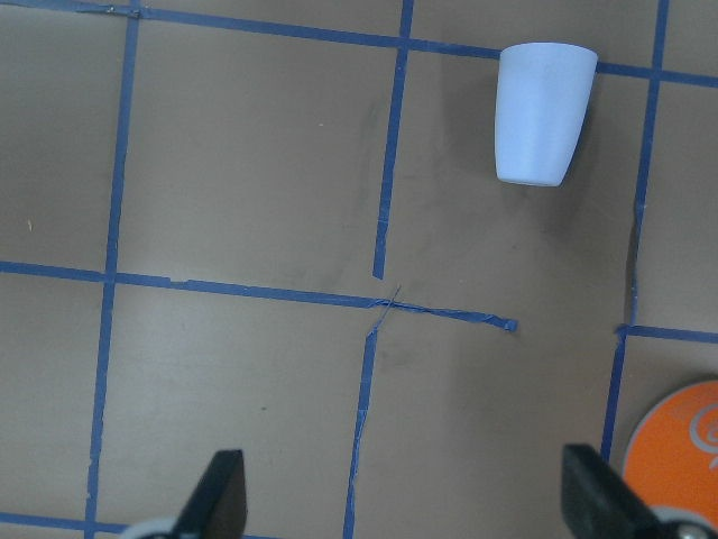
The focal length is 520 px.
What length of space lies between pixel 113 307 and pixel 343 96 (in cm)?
28.7

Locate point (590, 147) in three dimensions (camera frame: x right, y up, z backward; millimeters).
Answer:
(215, 116, -485)

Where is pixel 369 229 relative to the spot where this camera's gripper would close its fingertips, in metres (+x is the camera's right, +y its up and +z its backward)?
(-0.004, 0.097, -0.323)

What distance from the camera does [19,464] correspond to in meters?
0.487

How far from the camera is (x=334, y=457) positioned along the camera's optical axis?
1.626 feet

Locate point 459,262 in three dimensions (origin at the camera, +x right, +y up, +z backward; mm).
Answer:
(93, 9, -487)

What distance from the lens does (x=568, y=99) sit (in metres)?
0.417

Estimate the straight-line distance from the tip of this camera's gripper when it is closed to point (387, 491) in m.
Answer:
0.372

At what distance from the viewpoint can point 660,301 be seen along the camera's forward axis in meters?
0.495

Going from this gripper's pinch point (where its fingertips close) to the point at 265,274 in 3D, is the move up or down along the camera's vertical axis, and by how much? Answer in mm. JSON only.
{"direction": "up", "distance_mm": 55}

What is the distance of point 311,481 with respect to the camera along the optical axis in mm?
496

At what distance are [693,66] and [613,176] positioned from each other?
12.6 centimetres

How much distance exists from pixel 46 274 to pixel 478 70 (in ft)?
1.437

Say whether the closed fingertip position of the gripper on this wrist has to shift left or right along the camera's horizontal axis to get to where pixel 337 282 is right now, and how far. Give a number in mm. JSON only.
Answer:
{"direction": "left", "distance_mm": 34}

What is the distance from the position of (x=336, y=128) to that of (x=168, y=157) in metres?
0.154

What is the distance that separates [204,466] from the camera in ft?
1.616

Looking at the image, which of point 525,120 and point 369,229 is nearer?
point 525,120

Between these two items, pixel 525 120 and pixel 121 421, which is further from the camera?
pixel 121 421

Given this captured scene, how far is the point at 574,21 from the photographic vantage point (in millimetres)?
477

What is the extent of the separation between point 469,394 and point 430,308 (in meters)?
0.091

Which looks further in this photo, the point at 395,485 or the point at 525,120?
the point at 395,485

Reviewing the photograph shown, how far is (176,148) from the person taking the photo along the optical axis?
47.2 centimetres

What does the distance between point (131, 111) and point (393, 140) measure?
23.8cm

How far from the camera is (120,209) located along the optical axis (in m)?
0.474

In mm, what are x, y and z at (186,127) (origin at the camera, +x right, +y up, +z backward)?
(-157, 130, -471)
